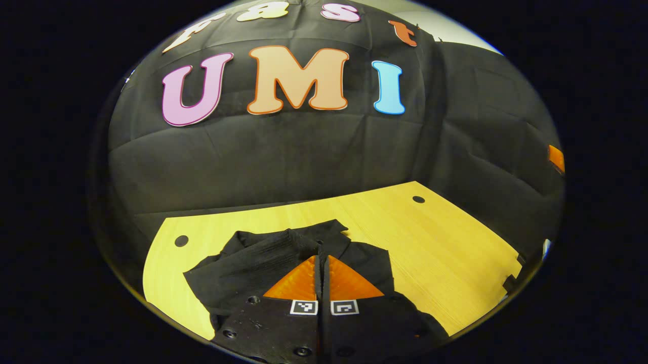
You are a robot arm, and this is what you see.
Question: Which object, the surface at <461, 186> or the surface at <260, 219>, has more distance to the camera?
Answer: the surface at <461, 186>

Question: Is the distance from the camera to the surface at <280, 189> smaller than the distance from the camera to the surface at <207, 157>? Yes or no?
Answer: no

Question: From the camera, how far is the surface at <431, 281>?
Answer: 8.8in

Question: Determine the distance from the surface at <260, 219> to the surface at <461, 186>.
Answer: 33.2in

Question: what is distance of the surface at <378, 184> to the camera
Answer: 25.1in

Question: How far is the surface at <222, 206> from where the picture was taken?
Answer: 19.9in

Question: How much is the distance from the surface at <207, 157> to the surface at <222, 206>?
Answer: 8.5in

